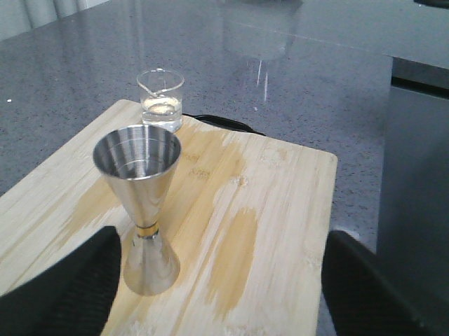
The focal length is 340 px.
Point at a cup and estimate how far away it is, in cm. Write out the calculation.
Location: (159, 84)
Edges: (140, 98), (181, 101)
Size in pixels = √((181 - 140)² + (101 - 98)²) = 41 px
True size ≈ 4.5 cm
Distance = focal length × true size / size in pixels = 340 × 4.5 / 41 = 37.3 cm
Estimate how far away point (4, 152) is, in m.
0.378
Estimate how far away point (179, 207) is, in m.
0.314
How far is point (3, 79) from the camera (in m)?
0.496
